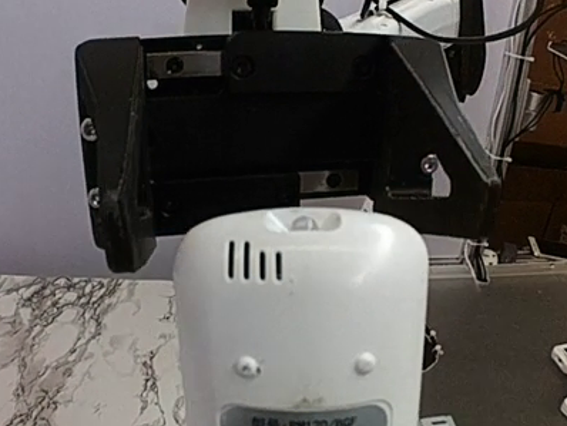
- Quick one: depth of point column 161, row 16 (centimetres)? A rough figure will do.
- About 58 centimetres
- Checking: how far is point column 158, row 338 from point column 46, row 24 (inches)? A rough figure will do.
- About 18 inches
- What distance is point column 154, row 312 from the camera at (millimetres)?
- About 628 millimetres
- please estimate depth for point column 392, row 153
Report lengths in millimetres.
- About 157 millimetres
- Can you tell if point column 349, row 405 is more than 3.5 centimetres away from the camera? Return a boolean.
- True
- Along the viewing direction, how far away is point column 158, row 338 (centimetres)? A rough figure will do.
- About 58 centimetres
